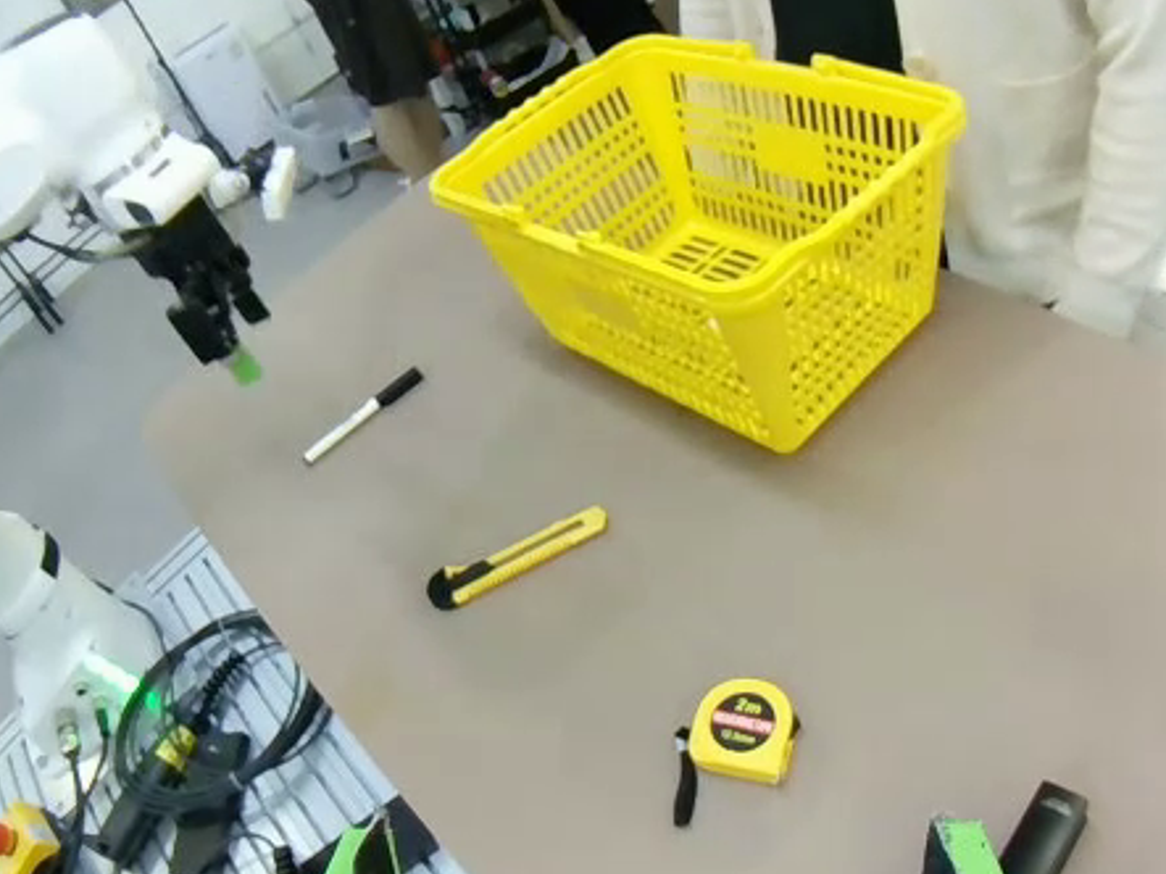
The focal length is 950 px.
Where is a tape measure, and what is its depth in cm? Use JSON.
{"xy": [740, 735], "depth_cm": 54.6}
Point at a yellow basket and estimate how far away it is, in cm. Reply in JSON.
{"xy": [717, 219], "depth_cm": 85.4}
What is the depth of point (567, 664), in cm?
63.6
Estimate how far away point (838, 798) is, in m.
0.526
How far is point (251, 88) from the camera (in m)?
4.025
